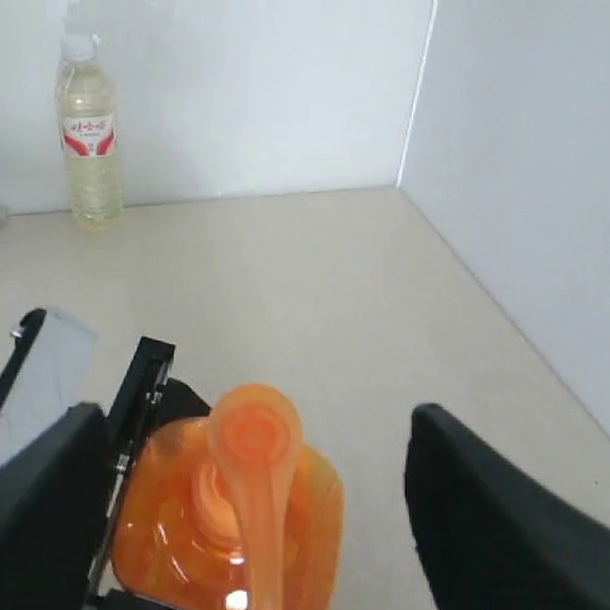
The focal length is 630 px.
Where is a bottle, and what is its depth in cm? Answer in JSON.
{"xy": [85, 107], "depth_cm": 69.4}
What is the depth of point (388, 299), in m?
0.73
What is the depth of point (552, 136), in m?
0.60
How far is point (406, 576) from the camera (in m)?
0.46
